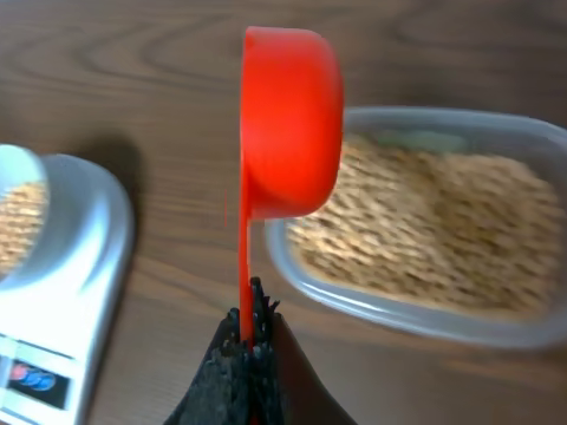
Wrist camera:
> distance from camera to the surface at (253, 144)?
10.0 cm
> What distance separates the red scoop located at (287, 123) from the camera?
10.2 cm
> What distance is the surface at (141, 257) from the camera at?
31.4 cm
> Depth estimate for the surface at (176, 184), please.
33.0 cm
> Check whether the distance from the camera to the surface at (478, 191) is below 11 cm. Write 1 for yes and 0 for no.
0
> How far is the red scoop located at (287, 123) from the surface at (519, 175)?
17.9 cm
